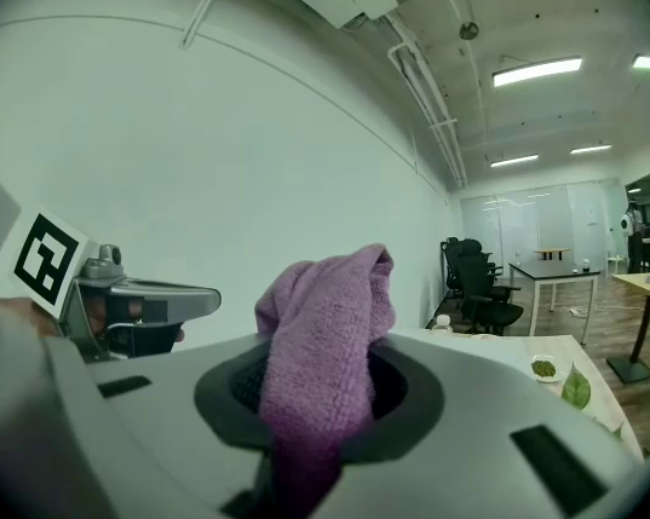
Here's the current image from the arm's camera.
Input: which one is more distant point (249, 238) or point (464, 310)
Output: point (464, 310)
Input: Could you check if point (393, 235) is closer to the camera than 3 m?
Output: yes
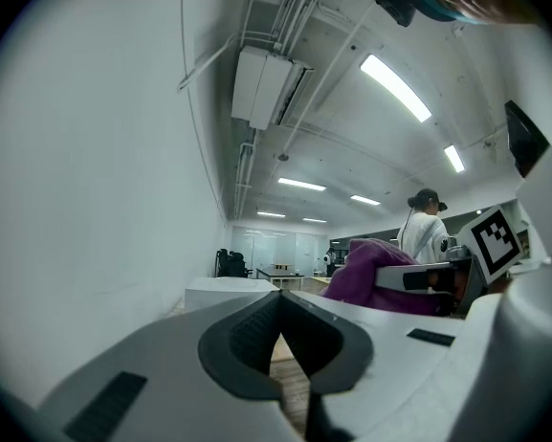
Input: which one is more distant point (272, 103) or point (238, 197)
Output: point (238, 197)
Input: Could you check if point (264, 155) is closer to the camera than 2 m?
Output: no
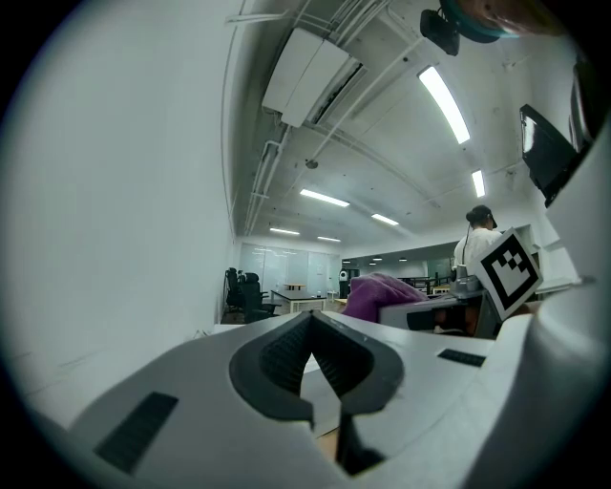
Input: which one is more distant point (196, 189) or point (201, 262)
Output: point (201, 262)
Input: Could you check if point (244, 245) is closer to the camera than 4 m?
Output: no
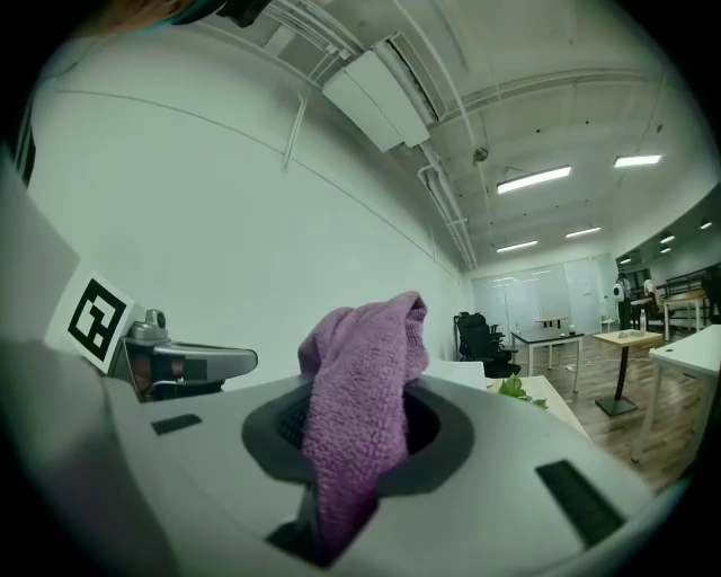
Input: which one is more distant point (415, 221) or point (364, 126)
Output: point (415, 221)
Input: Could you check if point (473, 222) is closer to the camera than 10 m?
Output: yes
